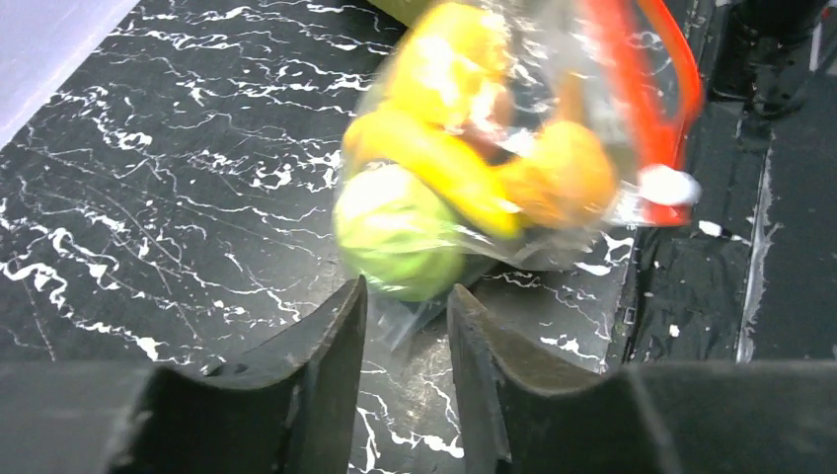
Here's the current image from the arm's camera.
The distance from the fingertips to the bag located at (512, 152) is 0.117 m.
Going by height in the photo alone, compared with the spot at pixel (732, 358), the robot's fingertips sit higher.
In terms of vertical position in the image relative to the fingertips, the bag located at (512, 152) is further up.
